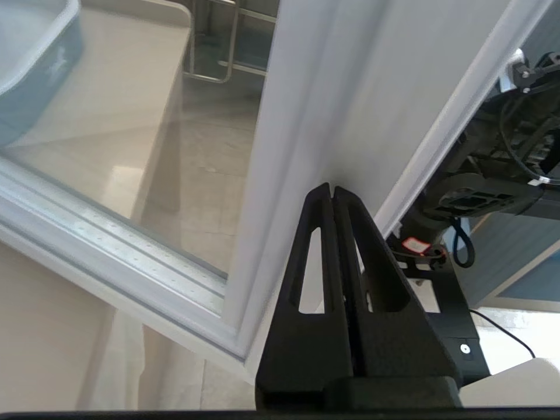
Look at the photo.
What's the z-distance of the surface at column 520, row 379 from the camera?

~24.9 cm.

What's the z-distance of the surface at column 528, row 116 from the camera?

~38.7 cm.

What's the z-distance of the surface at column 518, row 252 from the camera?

~129.2 cm.

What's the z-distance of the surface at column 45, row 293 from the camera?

~32.8 cm.

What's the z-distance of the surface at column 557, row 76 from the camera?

~34.5 cm.

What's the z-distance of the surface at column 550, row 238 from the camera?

~117.7 cm.

